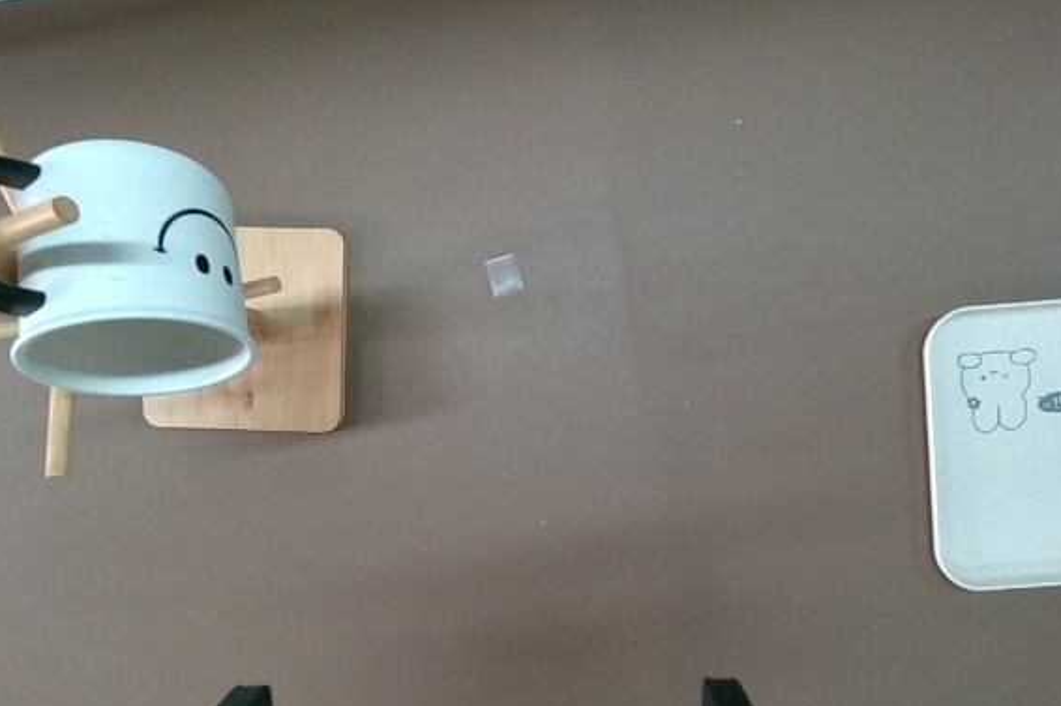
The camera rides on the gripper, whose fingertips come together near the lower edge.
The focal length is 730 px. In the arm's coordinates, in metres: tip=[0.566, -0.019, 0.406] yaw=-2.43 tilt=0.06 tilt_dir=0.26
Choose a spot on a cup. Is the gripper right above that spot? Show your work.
Cup: at (126, 302)
Going straight down, the gripper lands at: (554, 470)
Offset right in the image ≈ -0.157 m
Offset up in the image ≈ 0.106 m
Image right, in the arm's axes = (cos(yaw), sin(yaw)) = (cos(-2.43), sin(-2.43)) = (-0.757, -0.653)
Image up, in the arm's axes = (-sin(yaw), cos(yaw)) = (0.653, -0.757)
Move = offset right * image right + offset up * image up = -0.157 * (-0.757, -0.653) + 0.106 * (0.653, -0.757) = (0.188, 0.022) m
Target = tip + move = (0.566, -0.019) + (0.188, 0.022) = (0.754, 0.003) m
Length of the move = sqrt(0.188^2 + 0.022^2) = 0.189 m
Lined up (within 0.02 m)? 0.189 >= 0.02, so no
